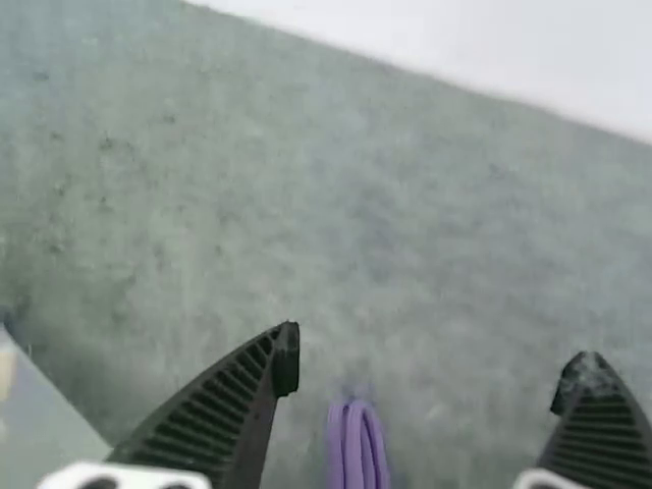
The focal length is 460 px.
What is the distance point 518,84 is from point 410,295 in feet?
0.852

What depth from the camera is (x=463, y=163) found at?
1.073 ft

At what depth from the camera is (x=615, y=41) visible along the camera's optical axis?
1.165 ft

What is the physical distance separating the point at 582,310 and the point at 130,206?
9.84 inches

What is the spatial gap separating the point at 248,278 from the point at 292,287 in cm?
2.2

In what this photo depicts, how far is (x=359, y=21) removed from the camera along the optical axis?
39.9cm

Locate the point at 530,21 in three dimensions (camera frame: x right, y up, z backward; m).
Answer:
(0.153, 0.176, -0.364)

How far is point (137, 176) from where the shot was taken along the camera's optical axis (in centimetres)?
25.7

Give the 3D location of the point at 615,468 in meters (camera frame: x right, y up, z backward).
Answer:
(0.045, -0.036, -0.073)

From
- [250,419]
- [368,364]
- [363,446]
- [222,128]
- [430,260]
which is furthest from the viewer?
[222,128]

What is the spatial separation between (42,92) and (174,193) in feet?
0.406

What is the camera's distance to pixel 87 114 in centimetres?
28.5

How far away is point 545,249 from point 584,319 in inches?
1.98

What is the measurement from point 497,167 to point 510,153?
0.086 feet

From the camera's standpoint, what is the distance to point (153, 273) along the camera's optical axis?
0.218 m

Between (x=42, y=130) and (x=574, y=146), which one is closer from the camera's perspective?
(x=42, y=130)

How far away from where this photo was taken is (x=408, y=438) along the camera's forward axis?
7.43 inches

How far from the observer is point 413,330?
22.4cm

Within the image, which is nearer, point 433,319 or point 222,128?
point 433,319

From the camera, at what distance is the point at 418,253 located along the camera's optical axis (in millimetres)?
260

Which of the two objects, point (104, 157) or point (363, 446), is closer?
point (363, 446)

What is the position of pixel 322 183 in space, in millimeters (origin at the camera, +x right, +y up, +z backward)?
(-9, 38, -284)

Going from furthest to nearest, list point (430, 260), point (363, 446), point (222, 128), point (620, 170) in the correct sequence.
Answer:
point (620, 170) > point (222, 128) > point (430, 260) > point (363, 446)
